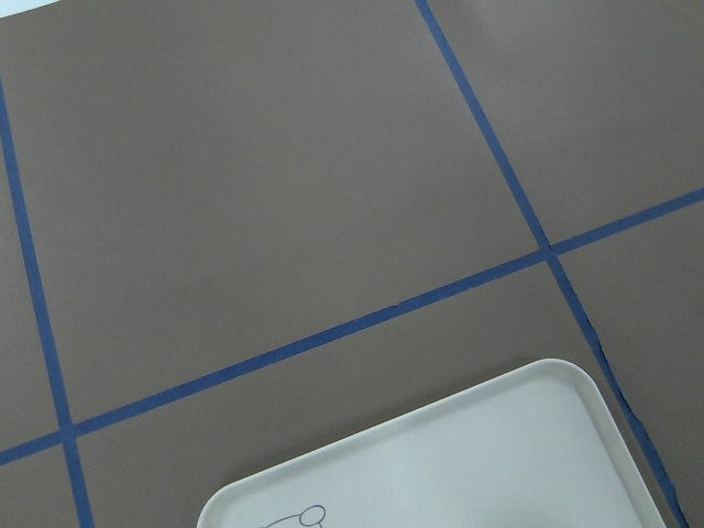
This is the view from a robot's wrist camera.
Q: how far away is the spot at pixel (15, 298) from the camera in this shot
[inches] A rough figure will do. Say it as you would aloud.
A: Sixteen inches.
Q: Estimate how far from the lens the spot at pixel (556, 120) is. [inches] A rough figure will do. Say it as you would aloud.
A: Eighteen inches.
Q: Depth reading at the spot at pixel (209, 84), in inches? A rough figure will do. Say it as you would aloud.
A: Eighteen inches.
Q: how far away is the spot at pixel (21, 108) from the camera in this shot
[inches] A rough figure will do. Say it as you would aloud.
A: Eighteen inches.
Q: I want to know how far the spot at pixel (640, 480) is from the camera. [inches] A rough figure will do. Say it as you would aloud.
A: Fourteen inches.
Q: Please tell me the depth of the spot at pixel (210, 146) as seen from the camera. [inches] A rough figure will do. Say it as you would aloud.
A: Eighteen inches.
Q: Roughly how far is the spot at pixel (15, 298) from the spot at pixel (640, 480) in the actual scene, in inches? A rough figure will do. Say it as you would aloud.
A: Twenty inches.
Q: The spot at pixel (101, 59) is how far from the camera, in inches? A rough figure will do. Say it as you would aloud.
A: Nineteen inches.
